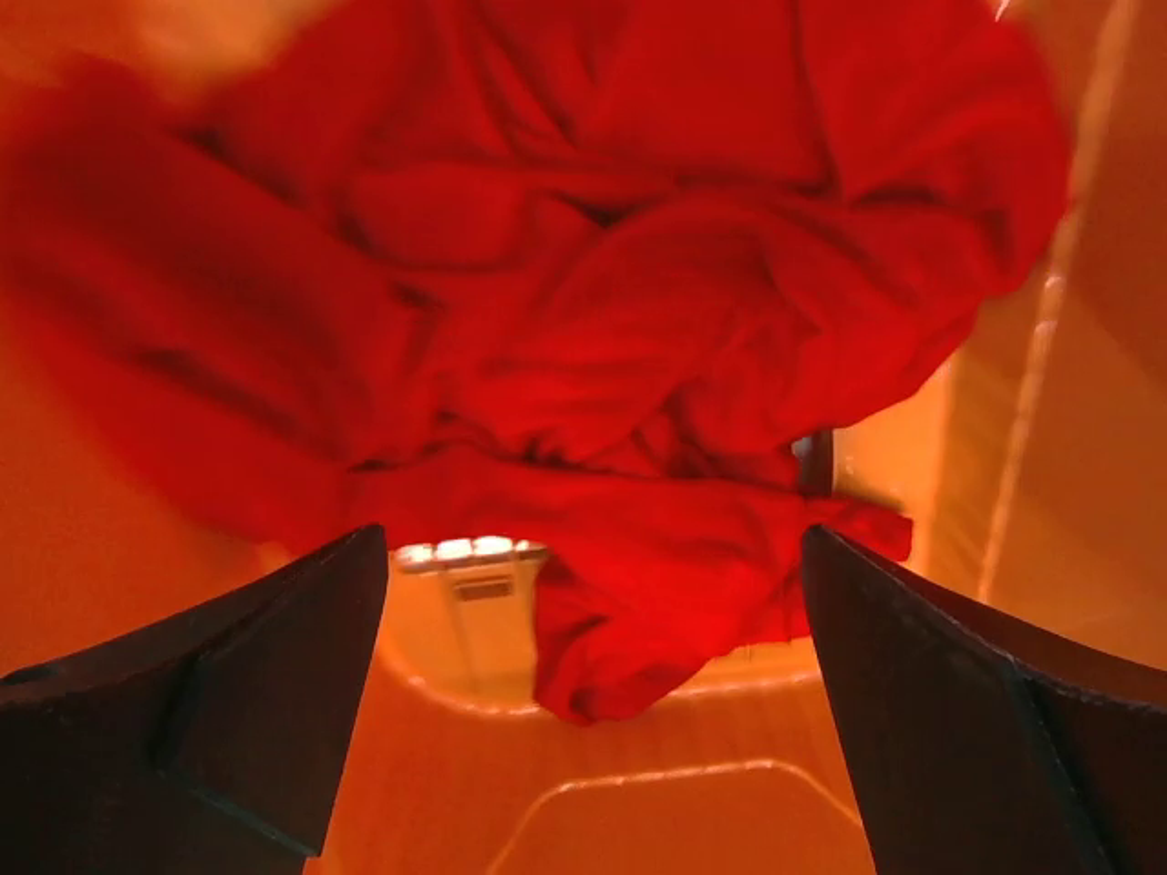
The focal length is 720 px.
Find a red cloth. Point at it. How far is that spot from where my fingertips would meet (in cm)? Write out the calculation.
Where the fingertips would meet: at (591, 535), depth ≈ 14.9 cm
Red cloth: at (520, 268), depth ≈ 20.2 cm
Forward = object depth - fingertip depth = 20.2 - 14.9 = 5.3 cm
Right of the fingertips ≈ -2.0 cm
Down from the fingertips ≈ -6.8 cm
Distance = sqrt(forward^2 + right^2 + down^2) = sqrt(5.3^2 + (-2.0)^2 + (-6.8)^2) = 8.9 cm
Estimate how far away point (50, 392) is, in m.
0.156
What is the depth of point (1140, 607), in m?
0.199
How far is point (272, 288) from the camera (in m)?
0.199
